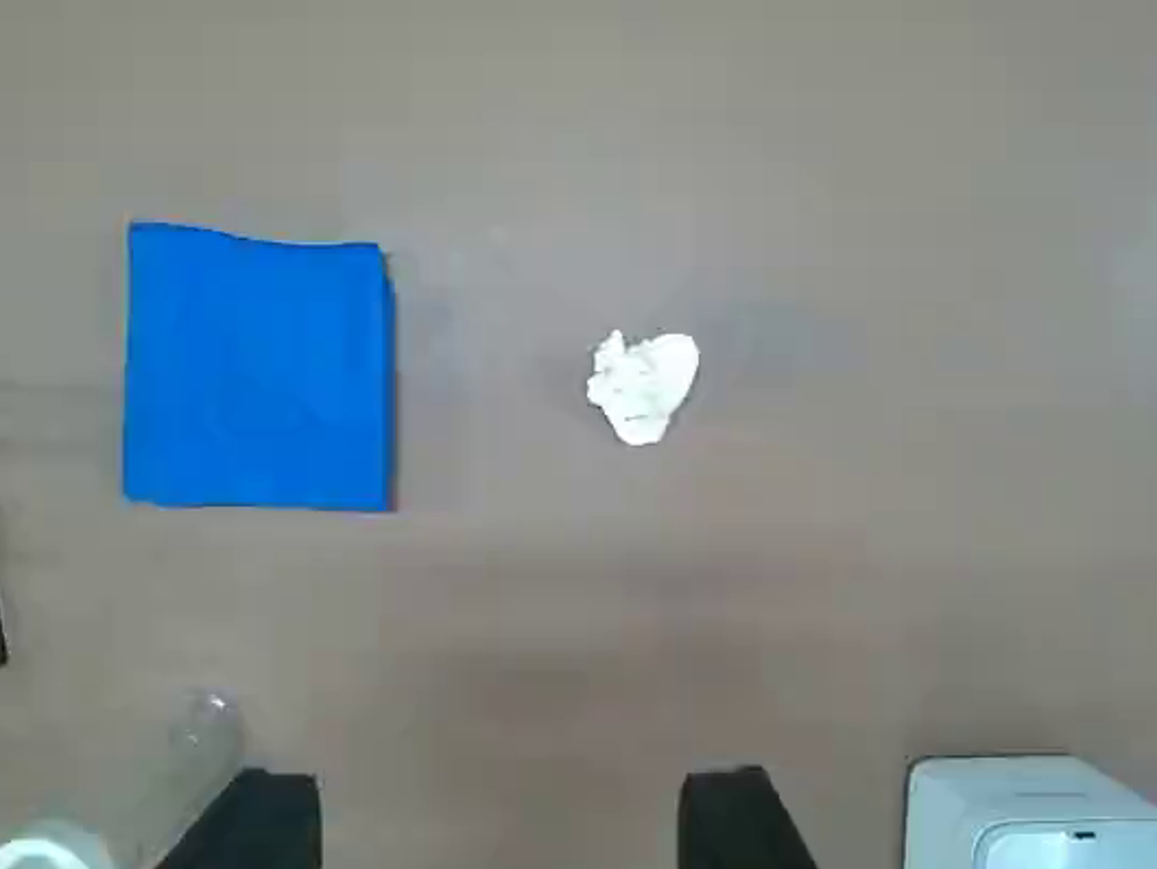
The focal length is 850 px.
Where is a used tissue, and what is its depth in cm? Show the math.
Position in the image: (640, 387)
Edge pixels: (612, 429), (659, 335)
Span in pixels = sqrt((659 - 612)**2 + (429 - 335)**2) = 105 px
Actual span ~ 7.5 cm
Depth = focal length * actual span / span in pixels = 850 * 7.5 / 105 = 60.7 cm
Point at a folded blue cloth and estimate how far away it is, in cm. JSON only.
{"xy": [258, 367], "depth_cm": 58.8}
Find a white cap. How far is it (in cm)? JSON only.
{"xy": [51, 863], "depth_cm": 41.9}
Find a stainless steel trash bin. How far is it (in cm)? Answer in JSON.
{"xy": [1044, 861], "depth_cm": 66.0}
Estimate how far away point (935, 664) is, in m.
0.647
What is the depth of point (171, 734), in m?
0.648
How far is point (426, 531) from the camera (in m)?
0.625
